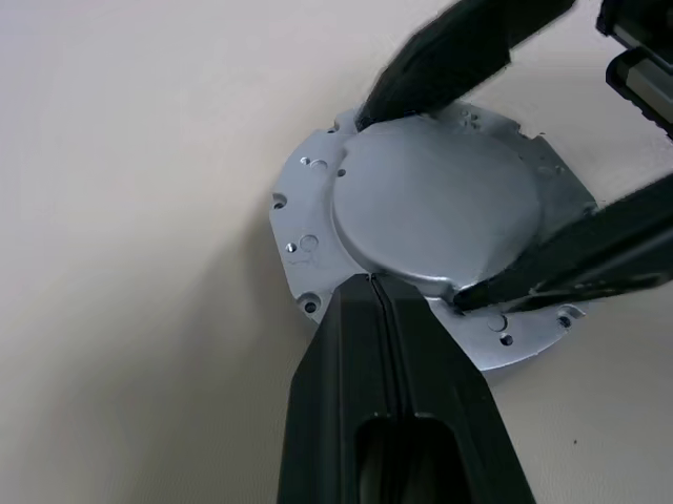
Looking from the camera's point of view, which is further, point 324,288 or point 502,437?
point 324,288

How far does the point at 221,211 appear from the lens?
0.512 feet

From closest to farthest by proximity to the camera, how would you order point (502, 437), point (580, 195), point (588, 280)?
point (502, 437) → point (588, 280) → point (580, 195)

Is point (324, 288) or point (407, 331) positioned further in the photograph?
point (324, 288)

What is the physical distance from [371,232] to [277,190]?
0.111ft

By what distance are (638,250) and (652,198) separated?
1.0 cm

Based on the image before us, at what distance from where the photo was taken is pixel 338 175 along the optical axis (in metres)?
0.121

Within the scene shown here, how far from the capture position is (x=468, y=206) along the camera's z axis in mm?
110

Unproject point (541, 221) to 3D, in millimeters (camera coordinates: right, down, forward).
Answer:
(55, -8, 109)

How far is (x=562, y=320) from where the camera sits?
0.335 ft

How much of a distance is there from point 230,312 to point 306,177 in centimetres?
4.9

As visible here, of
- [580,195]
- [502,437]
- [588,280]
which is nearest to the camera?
[502,437]

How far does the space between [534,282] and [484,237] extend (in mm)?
24

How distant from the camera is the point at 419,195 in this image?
4.44 inches

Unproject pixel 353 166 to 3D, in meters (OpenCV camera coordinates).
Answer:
(0.006, -0.024, 0.120)

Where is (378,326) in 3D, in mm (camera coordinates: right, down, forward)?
(7, 13, 71)

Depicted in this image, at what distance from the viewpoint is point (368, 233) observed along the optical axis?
10.7 centimetres

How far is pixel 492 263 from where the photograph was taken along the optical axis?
0.332 feet

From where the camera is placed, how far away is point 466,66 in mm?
122

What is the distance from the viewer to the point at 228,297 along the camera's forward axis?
13.7 centimetres

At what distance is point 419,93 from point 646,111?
64mm

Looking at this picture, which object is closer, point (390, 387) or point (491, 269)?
point (390, 387)

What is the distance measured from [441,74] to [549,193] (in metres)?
0.046
